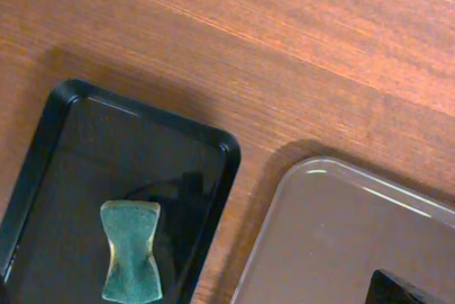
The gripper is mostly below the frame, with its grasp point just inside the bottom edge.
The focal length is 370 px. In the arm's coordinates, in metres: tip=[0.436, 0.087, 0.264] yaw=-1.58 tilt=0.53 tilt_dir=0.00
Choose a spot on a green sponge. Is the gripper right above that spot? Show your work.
Green sponge: at (128, 217)
Spot straight below the gripper: (189, 217)
Offset right in the picture ≈ -0.056 m
Offset up in the picture ≈ 0.001 m
Picture right, in the arm's axes = (cos(yaw), sin(yaw)) = (cos(-1.58), sin(-1.58)) = (-0.009, -1.000)
Picture up, in the arm's axes = (-sin(yaw), cos(yaw)) = (1.000, -0.009)
Move = offset right × picture right + offset up × picture up = -0.056 × (-0.009, -1.000) + 0.001 × (1.000, -0.009) = (0.002, 0.056) m
Goal = tip + move = (0.436, 0.087) + (0.002, 0.056) = (0.438, 0.143) m
Length of the move = √(0.002² + 0.056²) = 0.056 m
Lined up (within 0.02 m)? 0.056 ≥ 0.02, so no
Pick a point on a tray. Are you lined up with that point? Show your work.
Tray: at (116, 151)
Spot straight below the gripper: (189, 217)
Offset right in the picture ≈ -0.076 m
Offset up in the picture ≈ 0.066 m
Picture right, in the arm's axes = (cos(yaw), sin(yaw)) = (cos(-1.58), sin(-1.58)) = (-0.009, -1.000)
Picture up, in the arm's axes = (-sin(yaw), cos(yaw)) = (1.000, -0.009)
Move = offset right × picture right + offset up × picture up = -0.076 × (-0.009, -1.000) + 0.066 × (1.000, -0.009) = (0.067, 0.075) m
Goal = tip + move = (0.436, 0.087) + (0.067, 0.075) = (0.503, 0.162) m
Length of the move = √(0.067² + 0.075²) = 0.101 m
Lined up (within 0.02 m)? 0.101 ≥ 0.02, so no
